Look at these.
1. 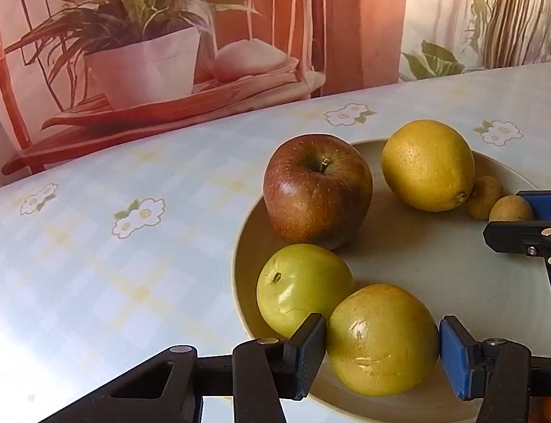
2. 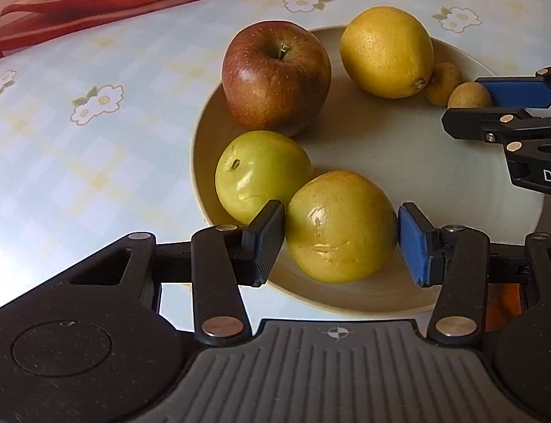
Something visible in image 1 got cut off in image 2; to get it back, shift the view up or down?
up
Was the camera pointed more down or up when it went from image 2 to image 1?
up
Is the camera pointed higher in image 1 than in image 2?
yes
